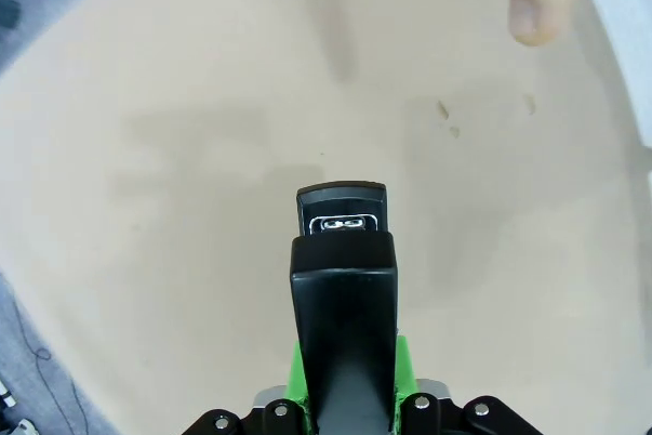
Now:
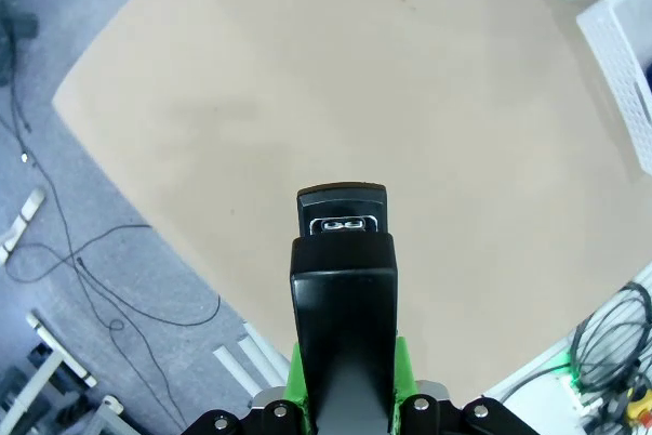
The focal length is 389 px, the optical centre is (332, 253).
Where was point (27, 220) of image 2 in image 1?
out of view
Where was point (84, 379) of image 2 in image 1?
[4, 397]
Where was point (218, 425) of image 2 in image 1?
on the gripper
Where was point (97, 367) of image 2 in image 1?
[18, 389]
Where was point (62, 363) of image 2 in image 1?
out of view
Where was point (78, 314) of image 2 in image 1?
[6, 331]
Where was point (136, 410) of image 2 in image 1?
out of view
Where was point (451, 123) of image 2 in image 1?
[468, 307]
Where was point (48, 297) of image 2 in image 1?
out of view
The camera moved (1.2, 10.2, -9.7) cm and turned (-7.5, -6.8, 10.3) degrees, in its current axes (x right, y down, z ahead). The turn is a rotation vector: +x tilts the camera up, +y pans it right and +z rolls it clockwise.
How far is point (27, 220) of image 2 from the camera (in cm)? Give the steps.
Match in image 1: out of view, so can't triangulate
Depth by eye ≈ 123.9 cm
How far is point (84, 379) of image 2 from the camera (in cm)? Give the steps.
Match in image 1: (4, 397)
Lens distortion: too large to triangulate
Depth by eye ≈ 158.7 cm
